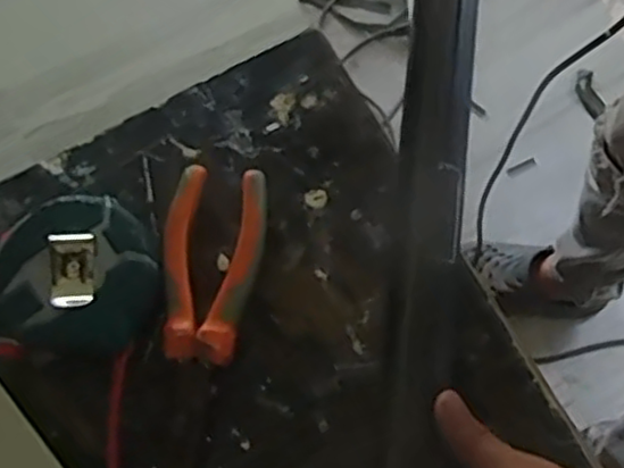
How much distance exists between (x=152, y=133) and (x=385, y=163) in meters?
0.137

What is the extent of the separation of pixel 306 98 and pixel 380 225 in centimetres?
9.0

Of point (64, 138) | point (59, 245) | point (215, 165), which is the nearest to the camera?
point (59, 245)

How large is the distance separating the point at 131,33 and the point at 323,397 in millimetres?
1124

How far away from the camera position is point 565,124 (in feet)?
4.257

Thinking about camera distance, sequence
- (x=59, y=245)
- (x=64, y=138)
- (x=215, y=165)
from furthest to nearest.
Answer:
1. (x=64, y=138)
2. (x=215, y=165)
3. (x=59, y=245)

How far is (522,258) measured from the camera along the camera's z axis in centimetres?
111.7

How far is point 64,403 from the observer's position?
1.364ft

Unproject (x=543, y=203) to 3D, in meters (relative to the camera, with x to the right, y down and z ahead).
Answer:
(0.392, -0.051, 1.285)

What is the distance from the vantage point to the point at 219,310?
404 mm

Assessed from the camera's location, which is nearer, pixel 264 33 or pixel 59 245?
pixel 59 245

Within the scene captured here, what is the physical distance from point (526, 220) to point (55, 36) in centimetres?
88.0

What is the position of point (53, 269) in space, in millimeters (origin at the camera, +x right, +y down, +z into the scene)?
(-129, 18, 392)

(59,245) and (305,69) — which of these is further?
(305,69)

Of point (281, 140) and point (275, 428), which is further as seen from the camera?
point (281, 140)

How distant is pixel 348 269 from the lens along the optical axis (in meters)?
0.426

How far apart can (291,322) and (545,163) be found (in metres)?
0.970

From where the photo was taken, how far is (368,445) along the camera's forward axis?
0.399 m

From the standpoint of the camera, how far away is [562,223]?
1.278 meters

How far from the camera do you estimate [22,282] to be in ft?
1.290

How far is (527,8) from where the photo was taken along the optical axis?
4.367 feet

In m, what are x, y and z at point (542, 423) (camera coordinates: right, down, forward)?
(0.120, 0.099, 0.396)

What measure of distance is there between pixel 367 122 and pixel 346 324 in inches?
4.62
